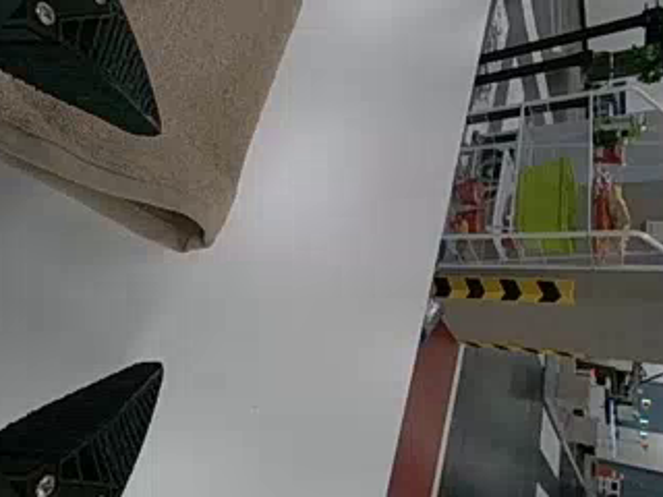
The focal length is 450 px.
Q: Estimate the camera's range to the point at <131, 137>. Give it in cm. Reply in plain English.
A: The point at <131, 137> appears at a camera distance of 25.3 centimetres.
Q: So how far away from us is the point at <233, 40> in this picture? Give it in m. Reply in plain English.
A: From where the picture was taken, the point at <233, 40> is about 0.316 metres away.
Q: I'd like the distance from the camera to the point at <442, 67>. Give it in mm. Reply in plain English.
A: Seen from the camera, the point at <442, 67> lies at a depth of 686 millimetres.
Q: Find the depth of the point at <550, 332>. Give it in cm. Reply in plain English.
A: The camera is separated from the point at <550, 332> by 256.5 centimetres.
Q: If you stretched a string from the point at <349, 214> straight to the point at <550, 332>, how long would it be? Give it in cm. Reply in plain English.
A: From the point at <349, 214> to the point at <550, 332> it is 250.0 centimetres.
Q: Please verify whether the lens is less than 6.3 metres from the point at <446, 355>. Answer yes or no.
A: Yes
